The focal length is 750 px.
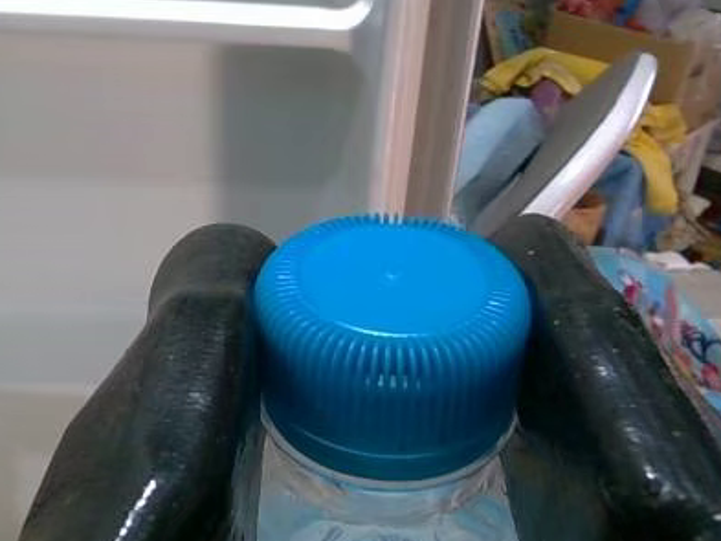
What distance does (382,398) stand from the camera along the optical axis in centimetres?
7.1

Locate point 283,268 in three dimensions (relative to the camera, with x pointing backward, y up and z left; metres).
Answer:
(-0.079, 0.000, 0.008)

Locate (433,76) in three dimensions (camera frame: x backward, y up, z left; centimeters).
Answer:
(-35.2, 9.3, -3.4)

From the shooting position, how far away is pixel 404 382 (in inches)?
2.77

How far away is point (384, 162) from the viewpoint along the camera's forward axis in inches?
12.83

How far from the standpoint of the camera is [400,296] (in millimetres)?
76

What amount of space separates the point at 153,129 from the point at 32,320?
0.144 meters

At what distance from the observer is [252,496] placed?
0.229 feet

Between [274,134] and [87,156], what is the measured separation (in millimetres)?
103

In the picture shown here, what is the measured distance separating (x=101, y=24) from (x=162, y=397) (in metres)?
0.286

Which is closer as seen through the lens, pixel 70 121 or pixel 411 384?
pixel 411 384

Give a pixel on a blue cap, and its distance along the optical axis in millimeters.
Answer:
(393, 343), 70 millimeters

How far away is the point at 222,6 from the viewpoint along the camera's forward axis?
31.1cm

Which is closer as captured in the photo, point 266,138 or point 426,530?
point 426,530

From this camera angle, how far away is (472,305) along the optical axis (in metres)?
0.076

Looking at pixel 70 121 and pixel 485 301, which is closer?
pixel 485 301

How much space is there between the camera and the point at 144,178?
15.94 inches
